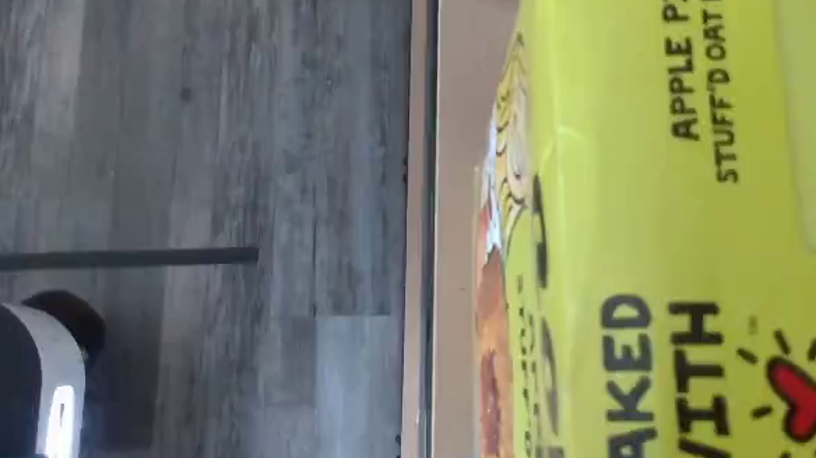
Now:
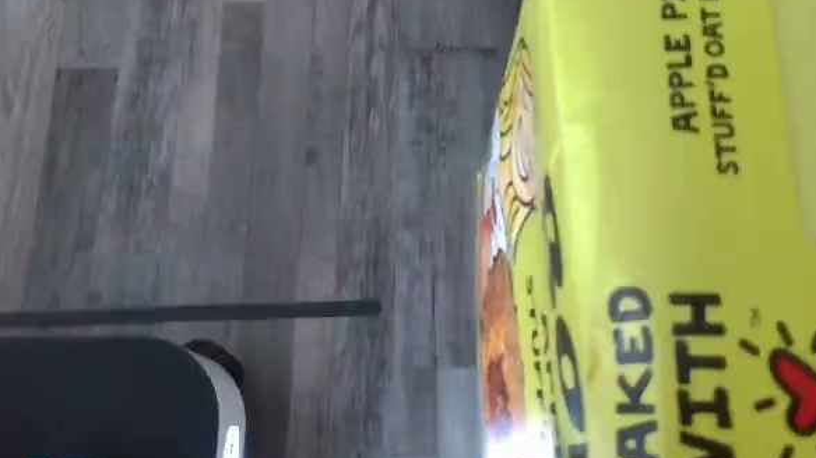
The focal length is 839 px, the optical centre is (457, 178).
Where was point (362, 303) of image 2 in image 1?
[239, 250]
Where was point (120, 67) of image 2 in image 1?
out of view
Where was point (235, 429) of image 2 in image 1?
[67, 389]
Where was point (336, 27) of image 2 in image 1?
out of view
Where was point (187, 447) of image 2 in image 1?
[2, 411]
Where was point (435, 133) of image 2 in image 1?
[320, 71]
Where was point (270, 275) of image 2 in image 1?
[140, 221]
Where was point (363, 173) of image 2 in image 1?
[243, 114]
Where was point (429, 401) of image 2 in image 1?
[307, 350]
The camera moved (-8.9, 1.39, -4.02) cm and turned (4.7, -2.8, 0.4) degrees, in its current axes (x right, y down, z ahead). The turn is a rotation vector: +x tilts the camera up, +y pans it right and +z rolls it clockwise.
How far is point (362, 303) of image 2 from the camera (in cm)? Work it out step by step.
In image 1: (239, 250)
Lens distortion: small
With the camera's turn undone = (239, 250) rotated by (-4.7, 2.8, -0.4) degrees = (281, 320)
Disparity in x = 281 - 362 = -81 px
Pixels from centre = 281 - 457 = -176 px
Depth = (focal length × move right - pixels from centre × move ahead) / disparity = (839 × (-8.9) - (-176) × (-4.02)) / (-81) = (-7467.1 - 707.52) / (-81) = -8174.62 / (-81) = 100.9 cm
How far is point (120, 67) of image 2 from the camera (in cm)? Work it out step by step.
In image 1: out of view, so can't triangulate
Estimated depth ≈ 111.7 cm
